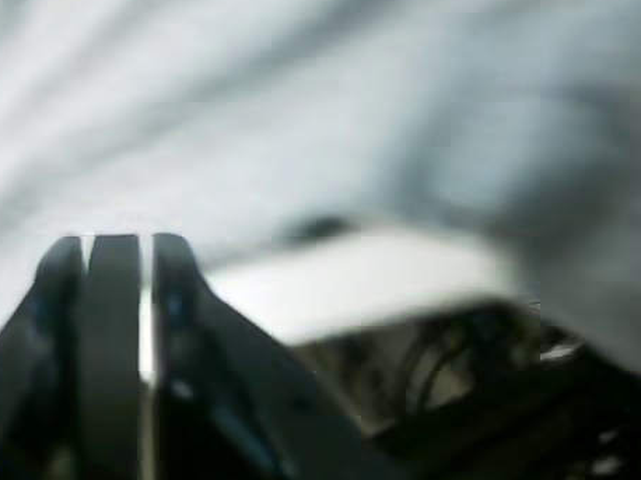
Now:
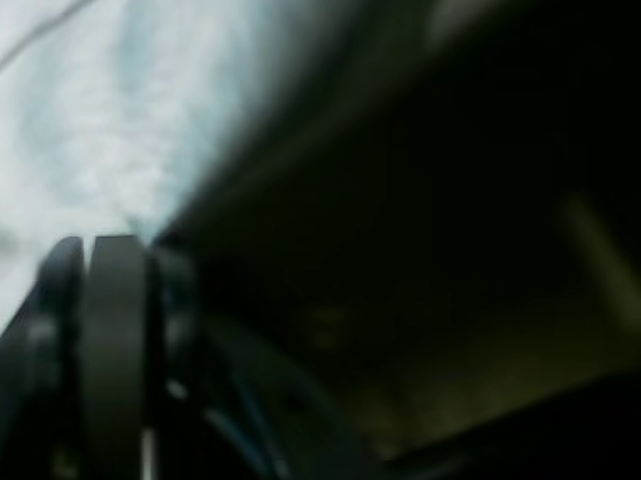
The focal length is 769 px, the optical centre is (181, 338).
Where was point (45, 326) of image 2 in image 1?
on the gripper
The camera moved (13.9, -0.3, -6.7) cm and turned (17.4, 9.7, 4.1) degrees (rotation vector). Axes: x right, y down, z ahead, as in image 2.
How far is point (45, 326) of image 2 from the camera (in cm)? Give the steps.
Same point in image 1: it moves with the camera, so can't triangulate
Depth ≈ 9.5 cm
